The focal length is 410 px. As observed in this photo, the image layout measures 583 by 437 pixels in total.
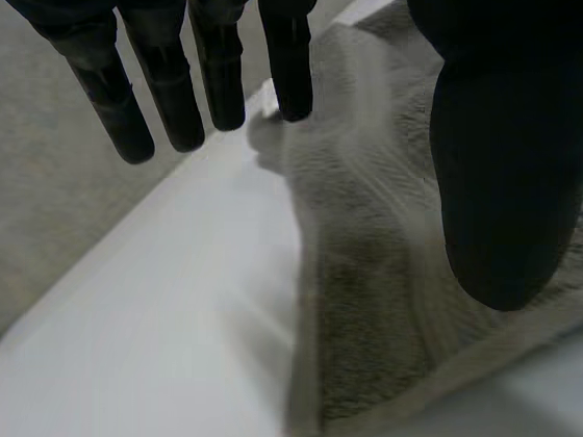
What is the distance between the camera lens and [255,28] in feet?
2.53

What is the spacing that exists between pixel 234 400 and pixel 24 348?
0.44 m

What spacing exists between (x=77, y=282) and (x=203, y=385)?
43.4 cm

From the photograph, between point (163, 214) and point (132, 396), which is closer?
point (132, 396)

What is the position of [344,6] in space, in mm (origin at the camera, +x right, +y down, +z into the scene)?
(108, -434, 846)

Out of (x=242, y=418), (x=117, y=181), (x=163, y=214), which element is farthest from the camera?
(x=117, y=181)

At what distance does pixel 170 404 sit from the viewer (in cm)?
26.3

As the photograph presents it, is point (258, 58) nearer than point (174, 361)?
No

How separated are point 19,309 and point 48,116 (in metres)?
0.32

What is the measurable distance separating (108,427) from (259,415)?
0.14 metres

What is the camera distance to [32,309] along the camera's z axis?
2.159ft

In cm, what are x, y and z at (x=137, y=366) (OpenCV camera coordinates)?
(-12.2, 11.8, 32.0)

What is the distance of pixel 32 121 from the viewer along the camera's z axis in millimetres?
635

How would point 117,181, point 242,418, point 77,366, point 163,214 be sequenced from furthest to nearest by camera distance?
1. point 117,181
2. point 163,214
3. point 77,366
4. point 242,418

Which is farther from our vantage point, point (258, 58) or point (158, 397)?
point (258, 58)

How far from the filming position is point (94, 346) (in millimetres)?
395

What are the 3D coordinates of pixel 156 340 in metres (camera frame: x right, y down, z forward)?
(-0.111, 0.101, 0.332)

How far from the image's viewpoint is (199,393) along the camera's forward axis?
25.4 centimetres

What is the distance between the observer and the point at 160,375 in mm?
292

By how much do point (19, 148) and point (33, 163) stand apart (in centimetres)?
3.0

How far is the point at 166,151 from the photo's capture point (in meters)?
0.73

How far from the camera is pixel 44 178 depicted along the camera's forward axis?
25.78 inches

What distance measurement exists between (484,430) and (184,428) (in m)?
0.17
